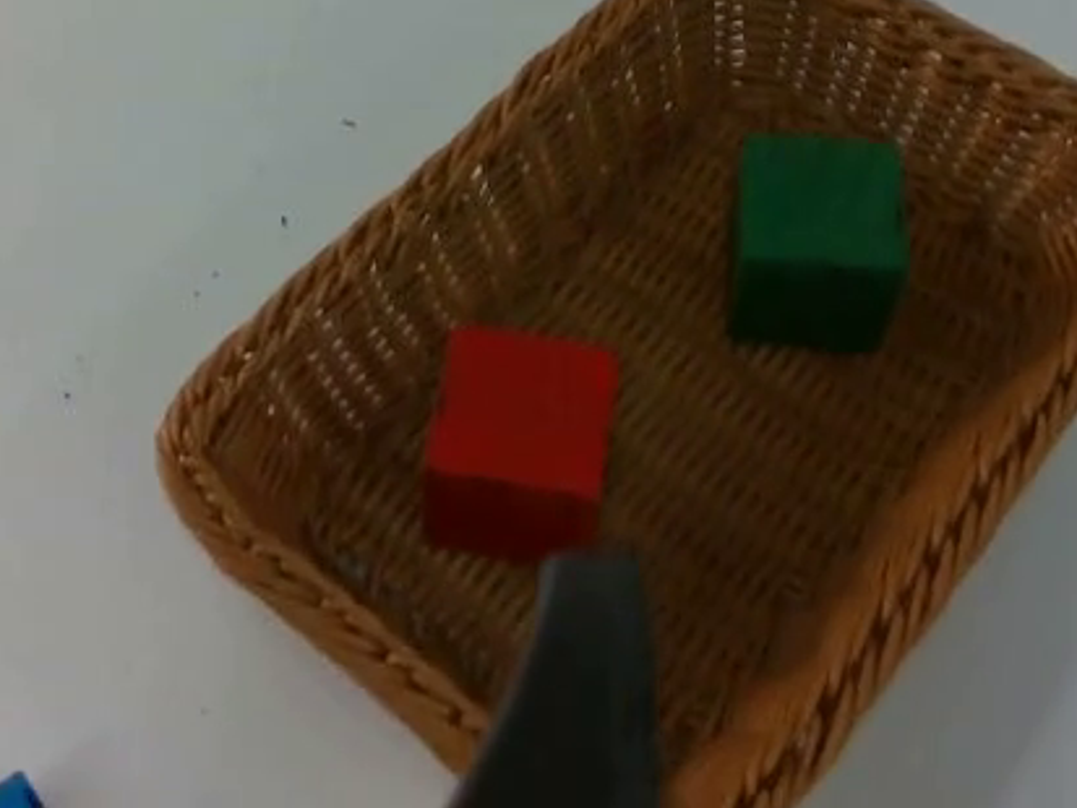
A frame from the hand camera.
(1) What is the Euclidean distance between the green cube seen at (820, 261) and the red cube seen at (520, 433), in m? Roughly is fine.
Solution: 0.11m.
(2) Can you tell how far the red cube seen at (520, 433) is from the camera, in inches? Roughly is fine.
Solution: 17in.
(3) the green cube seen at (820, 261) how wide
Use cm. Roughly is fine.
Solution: 5cm.
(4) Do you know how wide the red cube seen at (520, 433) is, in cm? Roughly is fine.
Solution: 5cm.
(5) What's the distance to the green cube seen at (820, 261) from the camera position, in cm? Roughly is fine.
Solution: 48cm.
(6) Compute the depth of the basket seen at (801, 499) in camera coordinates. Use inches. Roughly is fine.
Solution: 19in.
